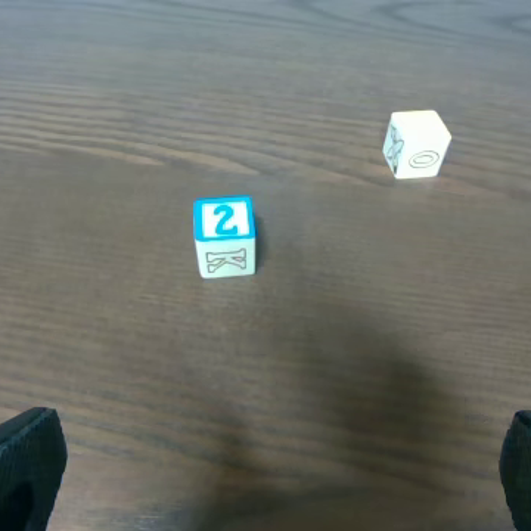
- the block at <224, 226> grasp width: 2.9 centimetres
- distance from camera to the block at <224, 226>: 23.7 centimetres
